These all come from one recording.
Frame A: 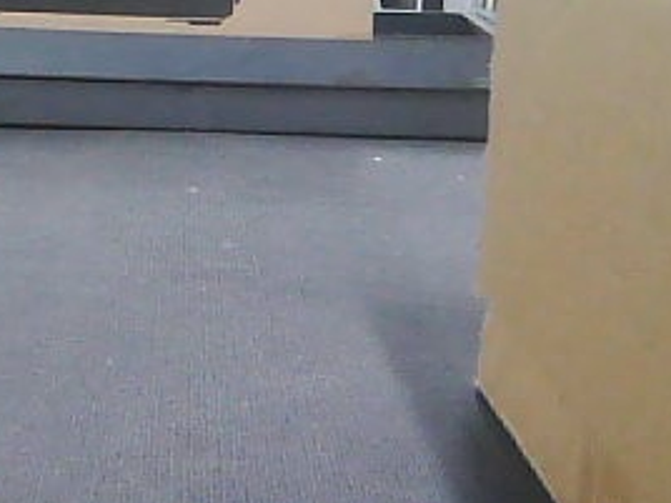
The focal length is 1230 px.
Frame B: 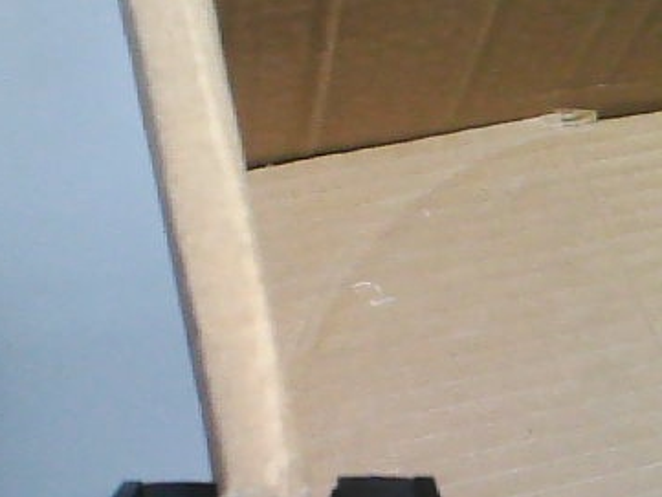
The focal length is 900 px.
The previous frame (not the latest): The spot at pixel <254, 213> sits 78 centimeters from the camera.
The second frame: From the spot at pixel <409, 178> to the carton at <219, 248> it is 24 centimeters.
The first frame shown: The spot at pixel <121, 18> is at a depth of 93 centimeters.
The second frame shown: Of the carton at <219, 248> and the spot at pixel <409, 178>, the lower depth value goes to the carton at <219, 248>.
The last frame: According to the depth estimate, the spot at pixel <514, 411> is 31 centimeters from the camera.
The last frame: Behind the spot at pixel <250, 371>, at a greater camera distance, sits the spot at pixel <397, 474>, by 20 centimeters.
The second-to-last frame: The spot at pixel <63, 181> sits 82 centimeters from the camera.
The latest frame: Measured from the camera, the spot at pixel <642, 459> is 31 centimeters away.
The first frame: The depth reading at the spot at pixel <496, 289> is 51 centimeters.
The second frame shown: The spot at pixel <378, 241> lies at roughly 33 centimeters from the camera.
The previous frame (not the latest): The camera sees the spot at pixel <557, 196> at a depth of 43 centimeters.
